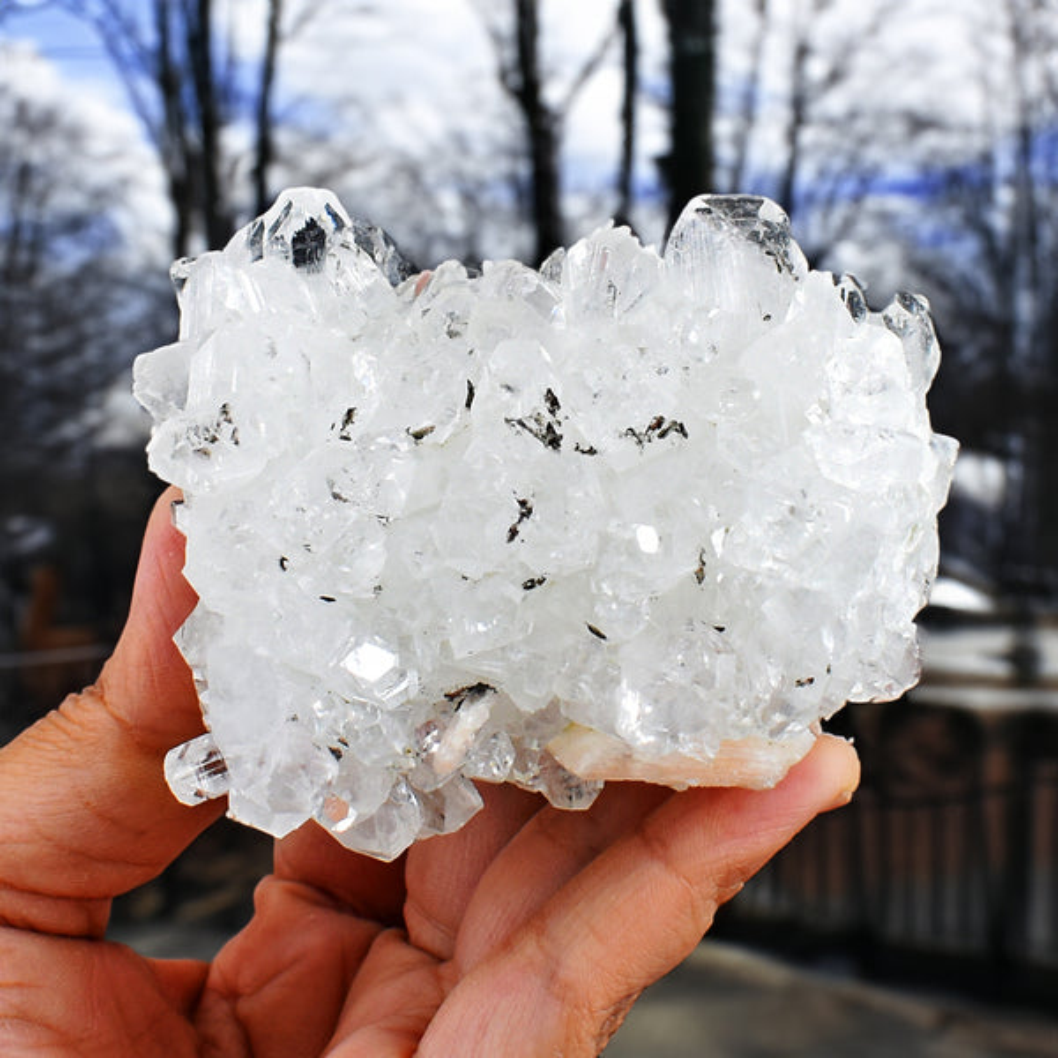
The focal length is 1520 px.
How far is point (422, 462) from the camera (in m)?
0.221
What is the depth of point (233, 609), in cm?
22.1
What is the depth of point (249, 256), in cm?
23.1
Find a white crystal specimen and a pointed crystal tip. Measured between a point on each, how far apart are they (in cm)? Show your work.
White crystal specimen: at (531, 514), depth: about 21.4 cm
Pointed crystal tip: at (196, 771), depth: about 22.4 cm
Offset in the image plane: about 6.3 cm
Depth offset = 22.4 - 21.4 = 1.0 cm
Straight-line distance = sqrt(offset in the image plane^2 + depth offset^2) = sqrt(6.3^2 + 1.0^2) = 6.4 cm
